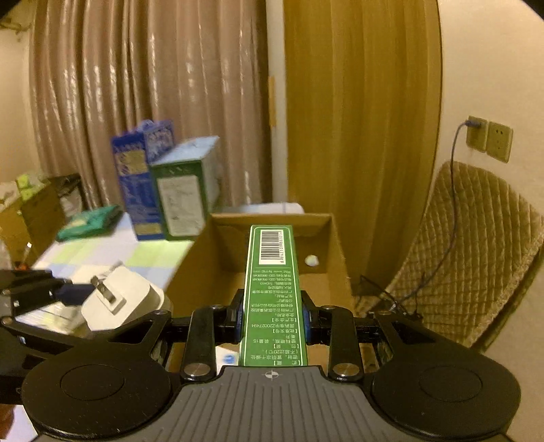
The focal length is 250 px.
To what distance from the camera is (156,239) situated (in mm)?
602

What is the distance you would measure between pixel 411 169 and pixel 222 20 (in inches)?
49.43

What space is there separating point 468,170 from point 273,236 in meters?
0.630

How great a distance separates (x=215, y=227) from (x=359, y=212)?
511 millimetres

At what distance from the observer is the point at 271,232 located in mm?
159

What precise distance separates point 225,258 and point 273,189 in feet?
3.650

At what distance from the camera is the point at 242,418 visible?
0.137 feet

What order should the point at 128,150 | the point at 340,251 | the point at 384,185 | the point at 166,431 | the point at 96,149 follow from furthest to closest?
the point at 96,149 → the point at 384,185 → the point at 128,150 → the point at 340,251 → the point at 166,431

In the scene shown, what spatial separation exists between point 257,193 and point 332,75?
1.035 meters

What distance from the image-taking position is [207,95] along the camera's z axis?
1.248 m

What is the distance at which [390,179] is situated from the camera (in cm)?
72.2

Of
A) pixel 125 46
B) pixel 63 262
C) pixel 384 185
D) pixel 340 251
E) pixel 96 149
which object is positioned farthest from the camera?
pixel 96 149

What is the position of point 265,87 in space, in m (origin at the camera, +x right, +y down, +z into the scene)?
(-0.033, -0.821, 1.253)

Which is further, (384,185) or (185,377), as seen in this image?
(384,185)

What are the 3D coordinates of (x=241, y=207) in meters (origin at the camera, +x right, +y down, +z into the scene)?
(-0.085, -0.080, 0.738)

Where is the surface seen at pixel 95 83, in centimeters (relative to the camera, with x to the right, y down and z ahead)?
(-111.0, -95.4, 110.7)

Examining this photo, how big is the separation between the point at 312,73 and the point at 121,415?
2.321ft

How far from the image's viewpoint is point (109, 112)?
123.3 cm

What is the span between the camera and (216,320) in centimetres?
9.8

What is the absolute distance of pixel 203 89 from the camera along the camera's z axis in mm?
1231

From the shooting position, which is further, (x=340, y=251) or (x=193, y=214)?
(x=193, y=214)

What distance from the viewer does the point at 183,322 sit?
0.089 m

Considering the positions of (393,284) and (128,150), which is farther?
(393,284)
